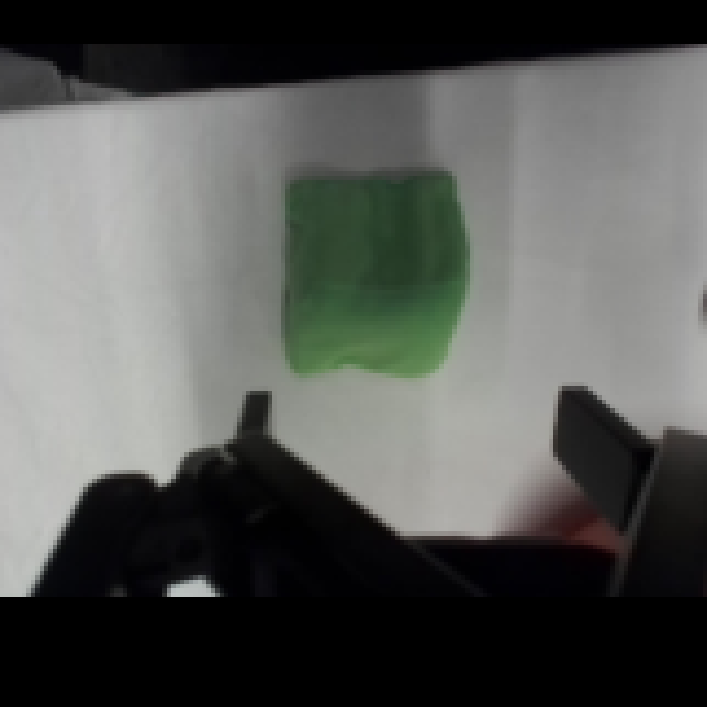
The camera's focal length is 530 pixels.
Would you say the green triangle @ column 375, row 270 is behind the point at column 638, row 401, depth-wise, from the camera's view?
No.
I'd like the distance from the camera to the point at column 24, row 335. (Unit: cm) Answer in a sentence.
The point at column 24, row 335 lies at roughly 26.1 cm from the camera.
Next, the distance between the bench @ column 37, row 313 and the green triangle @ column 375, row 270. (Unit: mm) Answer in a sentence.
Going straight from the bench @ column 37, row 313 to the green triangle @ column 375, row 270 covers 174 mm.
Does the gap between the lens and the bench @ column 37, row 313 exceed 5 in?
Yes.
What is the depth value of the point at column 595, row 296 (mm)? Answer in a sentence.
The distance from the camera to the point at column 595, row 296 is 279 mm.
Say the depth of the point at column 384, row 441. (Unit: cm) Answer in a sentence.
From where the picture was taken, the point at column 384, row 441 is about 29.4 cm away.
